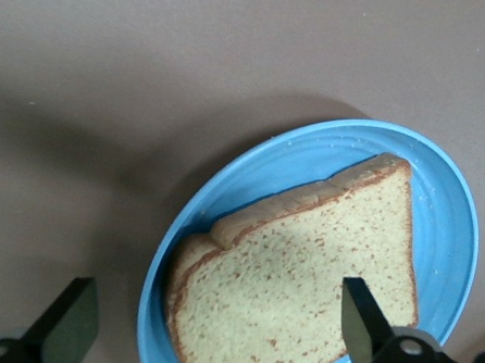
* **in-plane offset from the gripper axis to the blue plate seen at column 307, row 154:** 0.041 m to the right, then 0.044 m up
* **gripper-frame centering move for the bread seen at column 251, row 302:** 0.013 m to the right, then 0.032 m down
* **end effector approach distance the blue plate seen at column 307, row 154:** 0.056 m
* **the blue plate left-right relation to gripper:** Right
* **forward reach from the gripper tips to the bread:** 0.049 m
